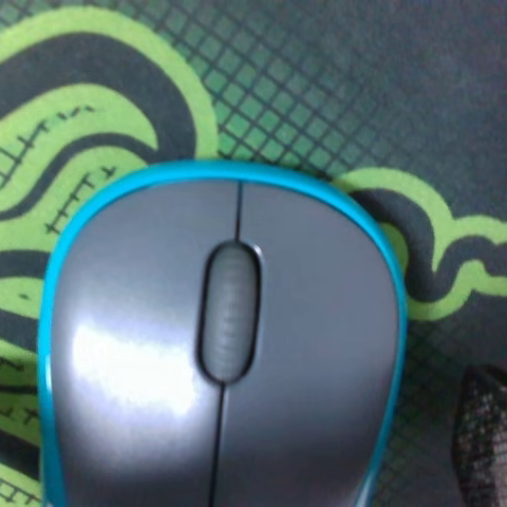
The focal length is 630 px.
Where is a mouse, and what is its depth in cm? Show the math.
Pixel: (222, 333)
Edges: (39, 333), (405, 333)
Span in the image = 405 - 39 = 366 px
Actual span ≈ 5.7 cm
Distance = focal length * actual span / span in the image = 630 * 5.7 / 366 = 9.8 cm
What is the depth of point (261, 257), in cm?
9.6
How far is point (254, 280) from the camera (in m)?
0.096
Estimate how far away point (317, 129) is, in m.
0.110
